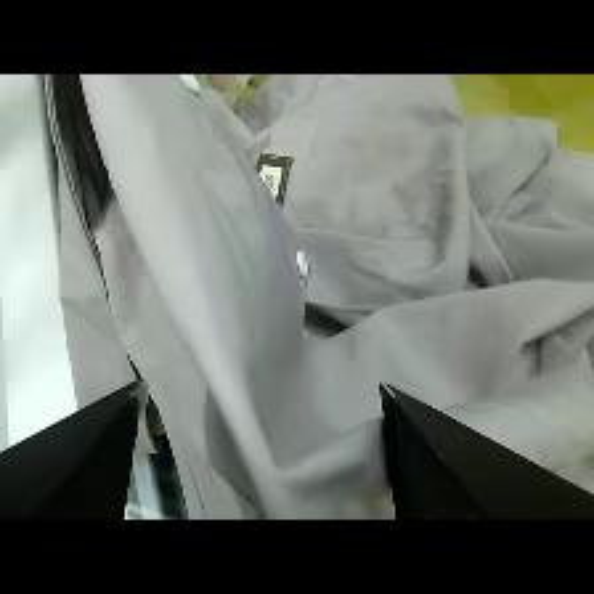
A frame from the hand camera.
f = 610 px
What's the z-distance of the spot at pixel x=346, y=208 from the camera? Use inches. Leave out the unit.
16.6
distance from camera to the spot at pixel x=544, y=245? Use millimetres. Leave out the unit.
352
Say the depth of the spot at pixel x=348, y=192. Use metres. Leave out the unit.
0.425
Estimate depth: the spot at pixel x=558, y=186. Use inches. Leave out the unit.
14.6
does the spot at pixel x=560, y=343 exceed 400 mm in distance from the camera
no
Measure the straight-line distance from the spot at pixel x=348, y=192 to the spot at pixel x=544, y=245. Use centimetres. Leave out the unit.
13.5
